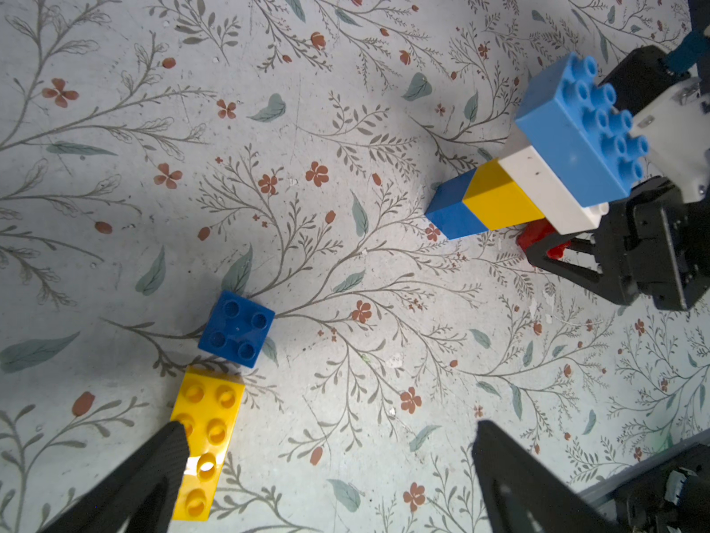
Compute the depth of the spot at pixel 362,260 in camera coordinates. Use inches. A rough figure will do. 9
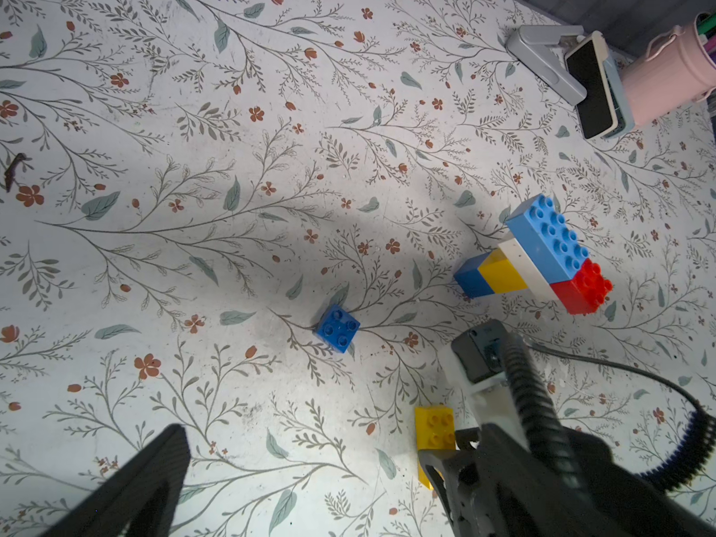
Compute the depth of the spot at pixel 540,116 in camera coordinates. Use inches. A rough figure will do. 19
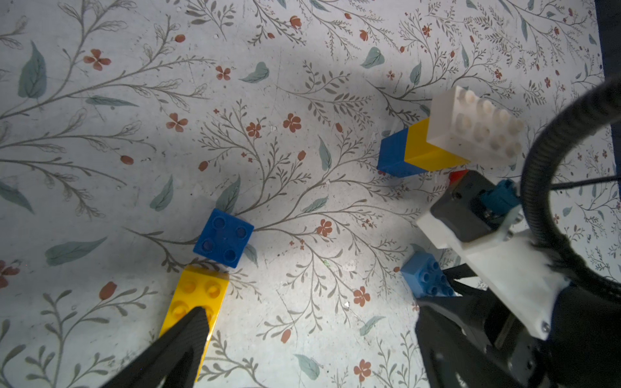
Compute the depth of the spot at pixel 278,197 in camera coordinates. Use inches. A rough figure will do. 8
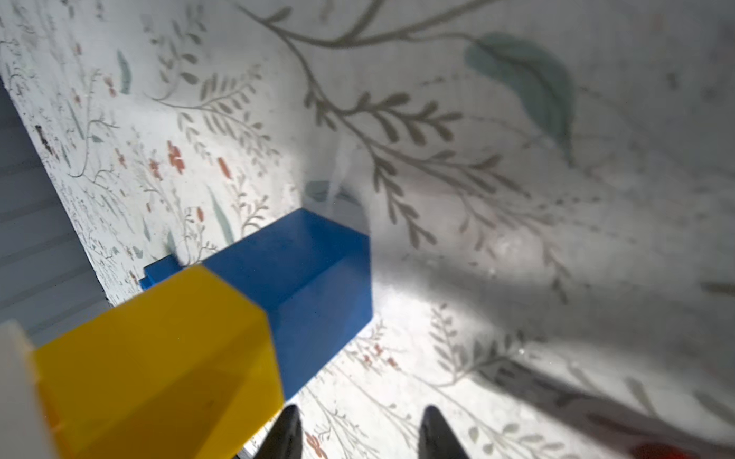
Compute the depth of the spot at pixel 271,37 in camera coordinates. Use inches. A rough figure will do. 4
